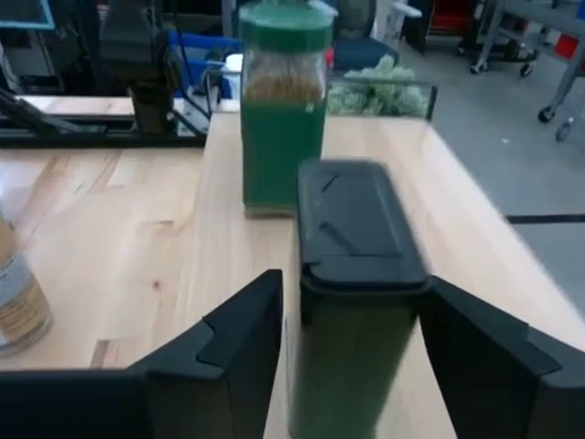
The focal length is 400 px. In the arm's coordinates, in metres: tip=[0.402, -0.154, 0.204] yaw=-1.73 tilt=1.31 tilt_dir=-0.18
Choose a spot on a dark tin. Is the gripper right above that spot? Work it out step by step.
Dark tin: pixel (357, 244)
Going straight down, the gripper lands at: (354, 288)
Offset right in the image: about -0.002 m
Offset up in the image: about -0.001 m
Image right, in the arm's axes = (cos(yaw), sin(yaw)) = (cos(-1.73), sin(-1.73)) = (-0.159, -0.987)
Image up, in the arm's axes = (-sin(yaw), cos(yaw)) = (0.987, -0.159)
Move = offset right * image right + offset up * image up = -0.002 * (-0.159, -0.987) + (-0.001) * (0.987, -0.159) = (-0.001, 0.002) m
Target = tip + move = (0.402, -0.154) + (-0.001, 0.002) = (0.401, -0.152) m
Distance to move = sqrt((-0.001)^2 + 0.002^2) = 0.002 m
Lined up (within 0.02 m)? 0.002 < 0.02, so yes
